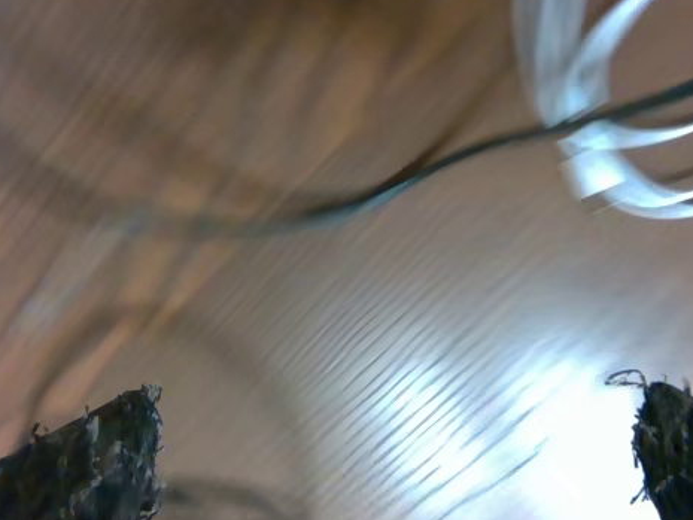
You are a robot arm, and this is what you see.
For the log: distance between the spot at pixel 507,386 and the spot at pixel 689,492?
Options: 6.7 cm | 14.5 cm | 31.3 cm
14.5 cm
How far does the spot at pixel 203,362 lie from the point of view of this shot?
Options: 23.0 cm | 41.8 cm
23.0 cm
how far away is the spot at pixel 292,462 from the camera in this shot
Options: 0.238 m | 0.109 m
0.238 m
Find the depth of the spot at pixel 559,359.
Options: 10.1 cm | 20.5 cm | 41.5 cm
20.5 cm
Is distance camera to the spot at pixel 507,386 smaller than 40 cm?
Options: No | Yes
Yes
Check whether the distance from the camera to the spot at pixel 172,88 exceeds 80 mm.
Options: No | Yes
Yes
